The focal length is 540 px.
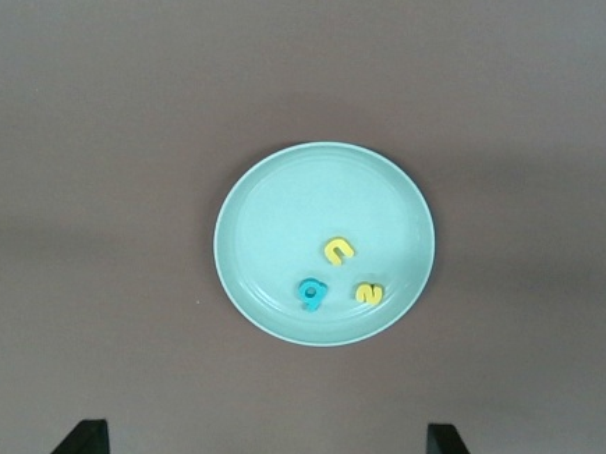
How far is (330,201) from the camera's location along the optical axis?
1.604 ft

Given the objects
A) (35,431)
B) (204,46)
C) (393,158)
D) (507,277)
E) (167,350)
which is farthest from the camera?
(35,431)

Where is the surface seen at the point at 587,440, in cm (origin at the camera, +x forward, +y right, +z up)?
(58.6, 31.6, -23.8)

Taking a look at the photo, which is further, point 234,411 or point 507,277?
point 234,411

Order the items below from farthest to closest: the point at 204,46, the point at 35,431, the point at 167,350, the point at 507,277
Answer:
1. the point at 35,431
2. the point at 167,350
3. the point at 507,277
4. the point at 204,46

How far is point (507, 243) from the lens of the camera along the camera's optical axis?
19.93 inches

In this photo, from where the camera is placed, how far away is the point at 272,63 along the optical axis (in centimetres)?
45.4

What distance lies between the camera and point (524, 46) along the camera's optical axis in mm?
446

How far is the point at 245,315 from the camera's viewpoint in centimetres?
50.6

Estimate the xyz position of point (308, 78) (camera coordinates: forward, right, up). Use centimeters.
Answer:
(45.8, 0.5, 12.5)

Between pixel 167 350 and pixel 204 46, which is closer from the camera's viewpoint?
pixel 204 46

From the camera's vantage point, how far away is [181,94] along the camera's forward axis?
18.27 inches

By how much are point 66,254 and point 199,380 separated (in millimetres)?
187

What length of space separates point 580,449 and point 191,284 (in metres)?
0.466

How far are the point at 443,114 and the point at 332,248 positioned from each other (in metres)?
0.154

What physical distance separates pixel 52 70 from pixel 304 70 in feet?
0.700

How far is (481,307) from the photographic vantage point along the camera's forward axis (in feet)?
1.740

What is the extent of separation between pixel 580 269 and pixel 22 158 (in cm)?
53.0

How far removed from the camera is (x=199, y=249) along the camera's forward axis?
514 millimetres

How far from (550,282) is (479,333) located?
0.085 m

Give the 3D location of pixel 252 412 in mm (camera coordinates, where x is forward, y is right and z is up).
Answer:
(580, -54, -202)

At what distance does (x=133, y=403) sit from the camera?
57.8cm

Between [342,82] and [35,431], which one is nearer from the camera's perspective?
[342,82]
